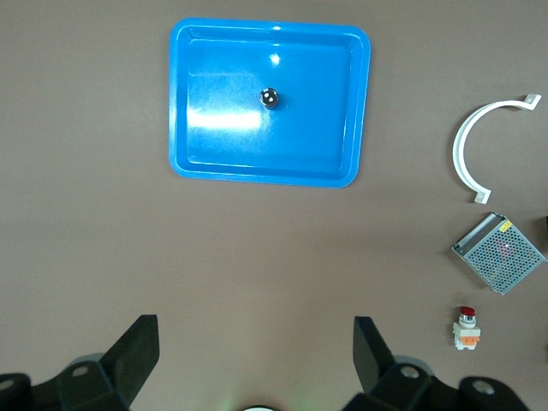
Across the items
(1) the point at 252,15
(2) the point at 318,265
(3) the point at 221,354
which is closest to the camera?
(1) the point at 252,15

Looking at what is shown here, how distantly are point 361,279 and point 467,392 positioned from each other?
0.566 meters

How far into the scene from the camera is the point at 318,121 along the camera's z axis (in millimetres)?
590

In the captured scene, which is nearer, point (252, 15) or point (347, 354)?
point (252, 15)

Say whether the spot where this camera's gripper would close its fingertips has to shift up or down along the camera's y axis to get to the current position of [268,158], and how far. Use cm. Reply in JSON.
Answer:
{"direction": "up", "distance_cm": 15.4}

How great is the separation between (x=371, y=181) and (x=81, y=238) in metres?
0.568

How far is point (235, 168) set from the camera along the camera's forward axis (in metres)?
0.608

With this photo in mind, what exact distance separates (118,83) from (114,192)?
0.198 m

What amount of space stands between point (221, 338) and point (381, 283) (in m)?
0.341

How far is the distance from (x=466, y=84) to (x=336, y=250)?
369 millimetres

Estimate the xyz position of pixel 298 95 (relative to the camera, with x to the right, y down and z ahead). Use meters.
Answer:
(0.038, -0.200, 0.583)

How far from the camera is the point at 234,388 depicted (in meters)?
0.699

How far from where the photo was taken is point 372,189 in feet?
1.999

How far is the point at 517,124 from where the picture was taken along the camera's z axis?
1.897 feet

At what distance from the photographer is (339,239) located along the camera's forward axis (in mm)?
629

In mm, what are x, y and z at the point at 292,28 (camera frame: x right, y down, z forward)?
(25, -293, 535)

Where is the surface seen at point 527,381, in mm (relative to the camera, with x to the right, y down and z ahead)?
(511, 350, 671)

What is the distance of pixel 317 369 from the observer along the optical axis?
2.241 ft

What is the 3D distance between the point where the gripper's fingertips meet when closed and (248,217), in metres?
0.468

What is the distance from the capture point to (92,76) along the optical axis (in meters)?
0.589

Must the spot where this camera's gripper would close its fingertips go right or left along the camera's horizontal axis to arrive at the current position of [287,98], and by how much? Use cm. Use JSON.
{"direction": "right", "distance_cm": 2.9}

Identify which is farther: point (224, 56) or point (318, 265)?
point (318, 265)

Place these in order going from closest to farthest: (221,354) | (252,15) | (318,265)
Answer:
(252,15) → (318,265) → (221,354)

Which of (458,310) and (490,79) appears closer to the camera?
(490,79)

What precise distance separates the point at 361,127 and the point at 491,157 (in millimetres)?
247

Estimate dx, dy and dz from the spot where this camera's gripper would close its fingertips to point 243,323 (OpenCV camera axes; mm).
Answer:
(-56, 168, 505)

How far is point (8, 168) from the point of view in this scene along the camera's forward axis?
62.6cm
